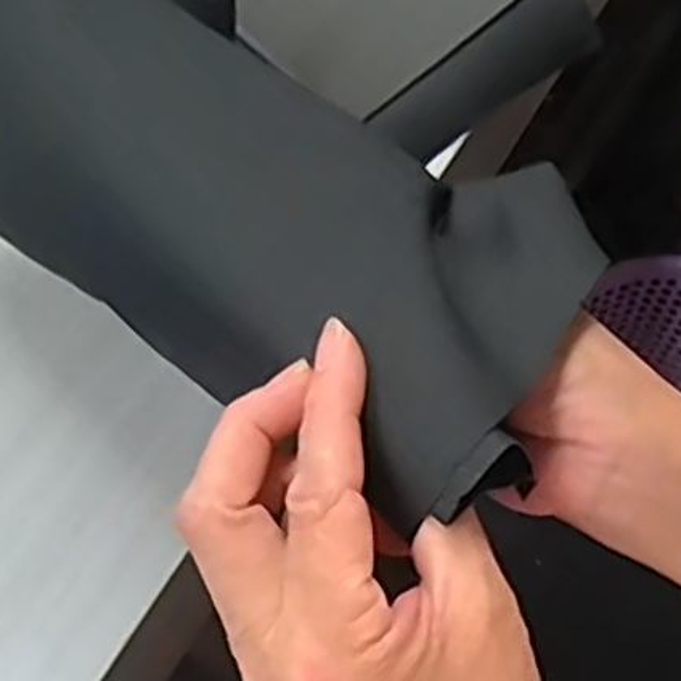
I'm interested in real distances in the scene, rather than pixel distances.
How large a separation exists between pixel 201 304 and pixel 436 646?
12.5cm

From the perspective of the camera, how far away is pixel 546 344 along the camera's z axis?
0.30m

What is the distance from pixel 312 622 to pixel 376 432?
58 mm

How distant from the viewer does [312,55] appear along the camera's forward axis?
0.53 meters

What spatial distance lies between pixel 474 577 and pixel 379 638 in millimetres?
35

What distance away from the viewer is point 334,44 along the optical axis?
535 millimetres

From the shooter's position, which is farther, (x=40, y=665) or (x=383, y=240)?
(x=40, y=665)

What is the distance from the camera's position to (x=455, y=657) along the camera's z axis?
0.26 m

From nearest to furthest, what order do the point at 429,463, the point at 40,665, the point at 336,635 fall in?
the point at 336,635, the point at 429,463, the point at 40,665

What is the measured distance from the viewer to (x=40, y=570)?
17.50 inches

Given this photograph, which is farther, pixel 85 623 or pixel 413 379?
pixel 85 623

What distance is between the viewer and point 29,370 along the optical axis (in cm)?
47.6

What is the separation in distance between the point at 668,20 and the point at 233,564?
37.02 inches

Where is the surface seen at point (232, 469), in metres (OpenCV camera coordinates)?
(-0.028, 0.033, 0.259)

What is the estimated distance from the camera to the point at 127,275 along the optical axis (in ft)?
1.11

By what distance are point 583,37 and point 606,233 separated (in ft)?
1.51

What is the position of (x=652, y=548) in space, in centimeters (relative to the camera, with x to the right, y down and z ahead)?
(10.2, 6.8, 33.2)

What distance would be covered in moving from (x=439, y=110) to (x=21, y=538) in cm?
30.2

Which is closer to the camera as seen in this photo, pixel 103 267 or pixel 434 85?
pixel 103 267

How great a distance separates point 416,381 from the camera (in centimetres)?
28.1

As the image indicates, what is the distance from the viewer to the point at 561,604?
1.687ft

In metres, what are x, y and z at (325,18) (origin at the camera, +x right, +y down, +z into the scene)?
(-0.008, -0.165, 0.538)

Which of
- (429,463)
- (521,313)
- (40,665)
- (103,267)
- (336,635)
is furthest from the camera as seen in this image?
(40,665)
